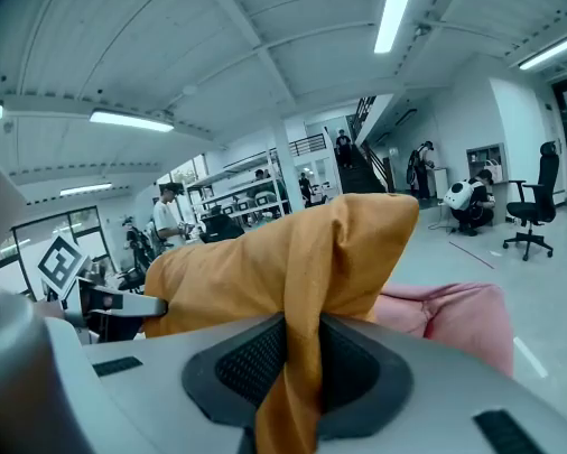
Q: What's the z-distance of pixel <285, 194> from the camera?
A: 10.7 ft.
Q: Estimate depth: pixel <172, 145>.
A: 10.3 ft.
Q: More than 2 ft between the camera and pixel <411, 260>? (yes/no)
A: Yes.
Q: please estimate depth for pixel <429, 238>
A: 6.7 ft.
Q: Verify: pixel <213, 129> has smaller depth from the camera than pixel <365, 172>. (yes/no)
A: Yes.
